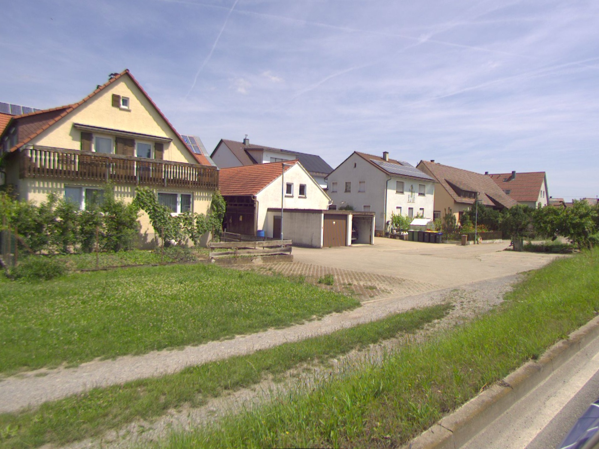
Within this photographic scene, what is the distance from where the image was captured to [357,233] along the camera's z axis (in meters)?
28.9

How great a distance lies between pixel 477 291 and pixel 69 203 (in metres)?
15.7

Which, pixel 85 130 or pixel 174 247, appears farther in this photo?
pixel 85 130

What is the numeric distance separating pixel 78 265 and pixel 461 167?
6200 centimetres

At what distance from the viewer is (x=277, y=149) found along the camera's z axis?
167 feet

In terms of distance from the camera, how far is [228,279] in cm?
977

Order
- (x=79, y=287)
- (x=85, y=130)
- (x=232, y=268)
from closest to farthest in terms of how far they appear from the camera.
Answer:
(x=79, y=287), (x=232, y=268), (x=85, y=130)

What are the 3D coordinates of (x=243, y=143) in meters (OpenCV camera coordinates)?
(-7.10, -9.88, 47.10)

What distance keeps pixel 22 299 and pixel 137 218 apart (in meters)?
12.0

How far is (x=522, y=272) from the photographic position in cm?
1445

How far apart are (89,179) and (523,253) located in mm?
25733

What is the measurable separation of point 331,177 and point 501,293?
36.3m

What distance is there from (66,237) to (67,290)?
328 inches

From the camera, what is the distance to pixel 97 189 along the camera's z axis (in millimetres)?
18144

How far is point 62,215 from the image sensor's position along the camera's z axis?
1551 centimetres

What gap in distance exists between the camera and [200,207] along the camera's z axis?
21.4m

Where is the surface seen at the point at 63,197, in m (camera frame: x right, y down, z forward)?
(-10.72, -1.17, 17.06)

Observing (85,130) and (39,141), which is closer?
(39,141)

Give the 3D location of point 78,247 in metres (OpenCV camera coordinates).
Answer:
(-9.27, 0.92, 15.75)

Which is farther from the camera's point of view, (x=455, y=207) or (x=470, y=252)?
(x=455, y=207)

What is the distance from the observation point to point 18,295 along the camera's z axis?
788 centimetres

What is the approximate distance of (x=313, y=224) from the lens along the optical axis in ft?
83.5

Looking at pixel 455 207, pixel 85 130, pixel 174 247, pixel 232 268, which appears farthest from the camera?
pixel 455 207
